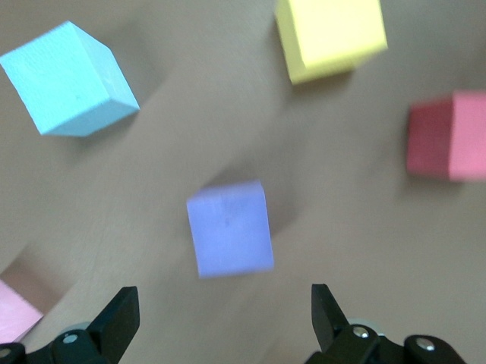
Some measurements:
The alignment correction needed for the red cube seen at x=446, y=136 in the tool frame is seventeen centimetres to the right and nine centimetres up.
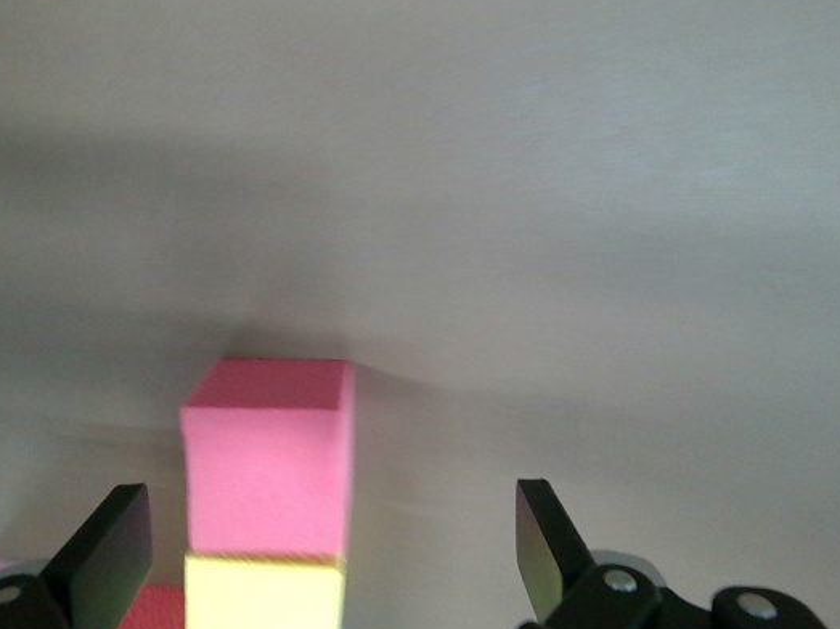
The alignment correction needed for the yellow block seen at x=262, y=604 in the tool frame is three centimetres to the left and eight centimetres down.
